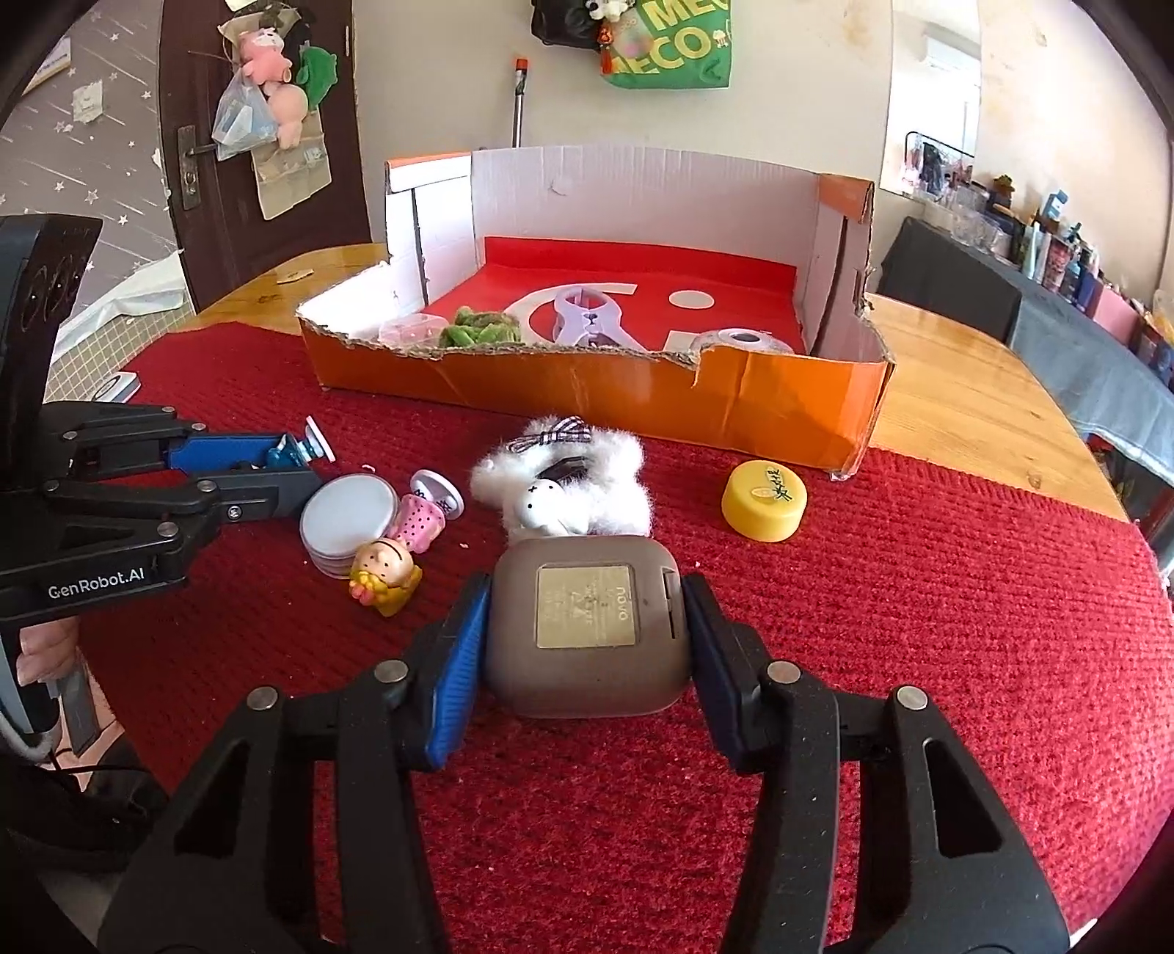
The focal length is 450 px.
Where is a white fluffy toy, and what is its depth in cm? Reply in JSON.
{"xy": [548, 461], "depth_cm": 15.2}
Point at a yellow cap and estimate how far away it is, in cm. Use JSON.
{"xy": [764, 501], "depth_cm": 13.6}
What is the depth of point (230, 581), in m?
0.12
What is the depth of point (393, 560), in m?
0.12
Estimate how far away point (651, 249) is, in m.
0.31
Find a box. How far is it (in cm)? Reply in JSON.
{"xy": [764, 243], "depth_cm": 27.4}
